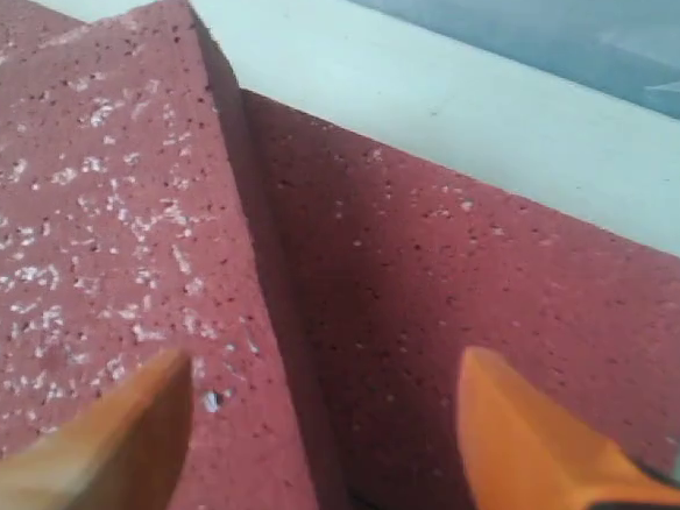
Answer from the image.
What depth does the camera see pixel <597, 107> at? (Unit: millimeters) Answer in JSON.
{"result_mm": 267}

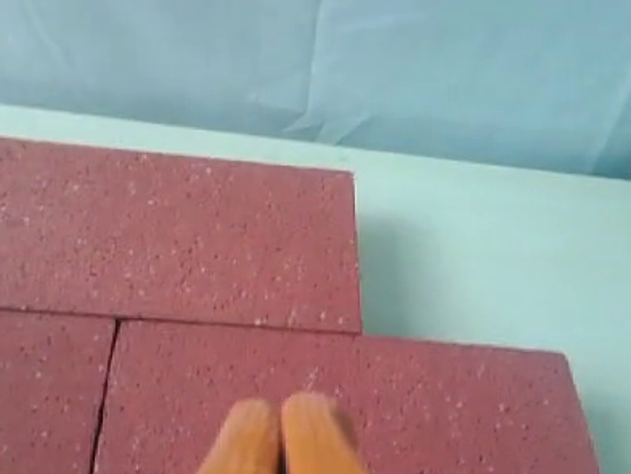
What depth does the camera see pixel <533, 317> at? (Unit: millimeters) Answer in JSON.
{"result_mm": 502}

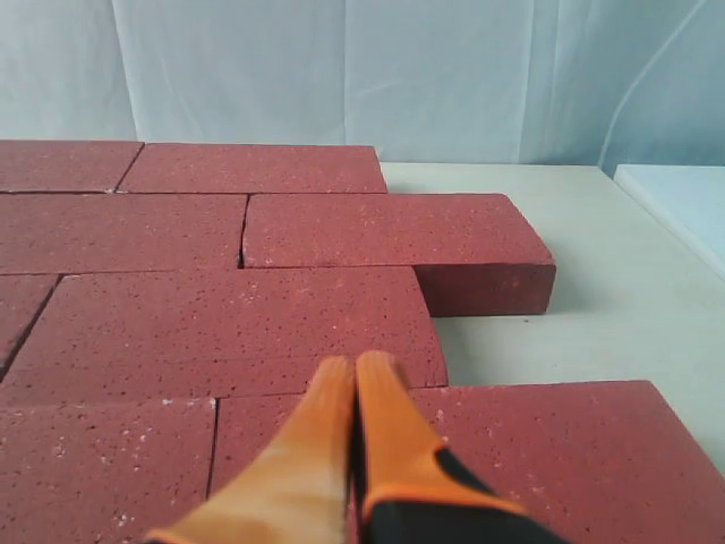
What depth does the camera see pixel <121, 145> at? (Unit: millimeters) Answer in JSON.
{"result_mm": 561}

